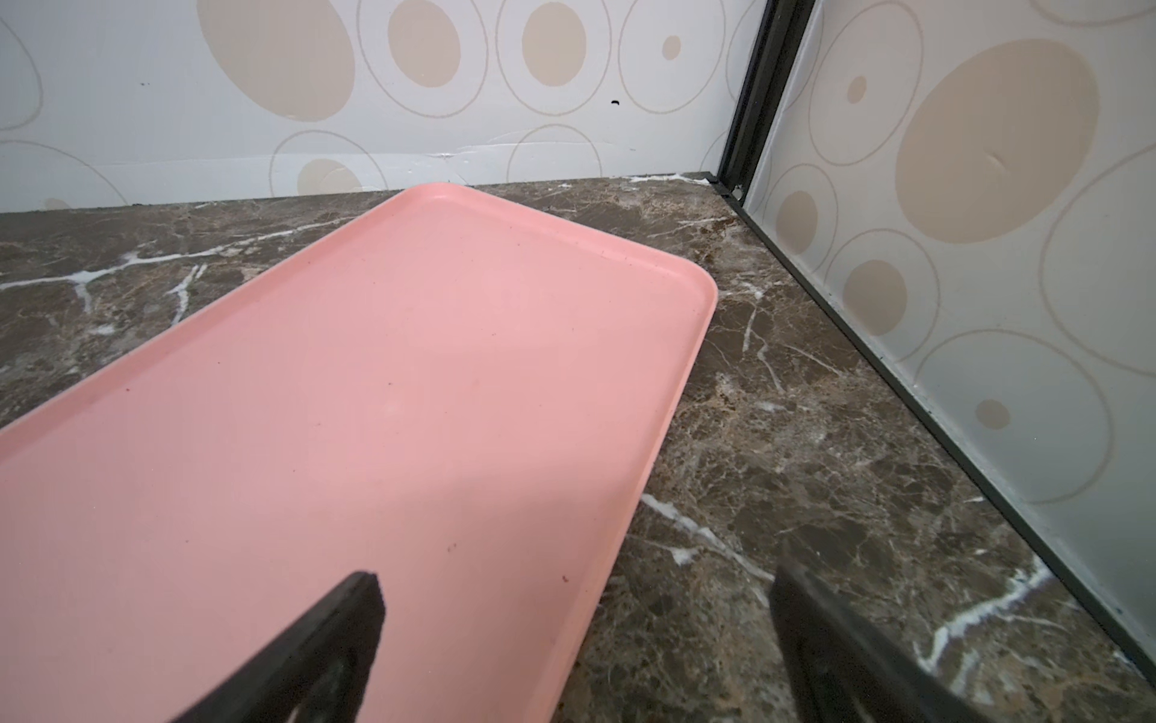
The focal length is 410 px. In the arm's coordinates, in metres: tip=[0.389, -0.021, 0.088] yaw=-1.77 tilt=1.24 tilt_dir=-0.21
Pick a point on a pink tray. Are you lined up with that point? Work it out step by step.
Pink tray: at (411, 410)
Where the gripper would land if lowered vertically: (567, 650)
Error right in the picture ≈ -0.083 m
Error up in the picture ≈ 0.102 m
Picture right, in the arm's axes = (cos(yaw), sin(yaw)) = (cos(-1.77), sin(-1.77)) = (-0.198, -0.980)
Picture up, in the arm's axes = (-sin(yaw), cos(yaw)) = (0.980, -0.198)
Move = error right × picture right + error up × picture up = -0.083 × (-0.198, -0.980) + 0.102 × (0.980, -0.198) = (0.116, 0.061) m
New position = tip + move = (0.389, -0.021) + (0.116, 0.061) = (0.505, 0.040) m
Distance to move = √(0.116² + 0.061²) = 0.131 m
Lined up (within 0.02 m)? 0.131 ≥ 0.02, so no
